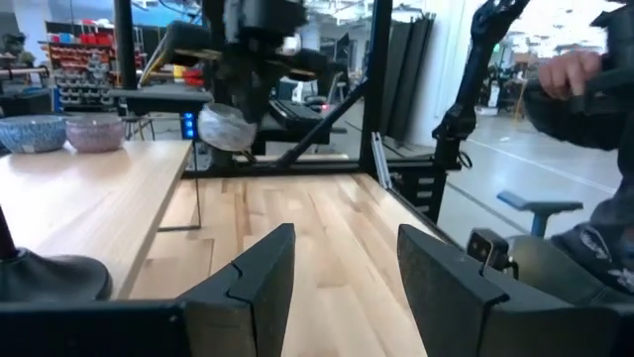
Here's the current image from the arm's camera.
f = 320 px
closer to fingertips, the blue-patterned cup @ (32, 133) vs the black holder @ (62, 278) = black holder
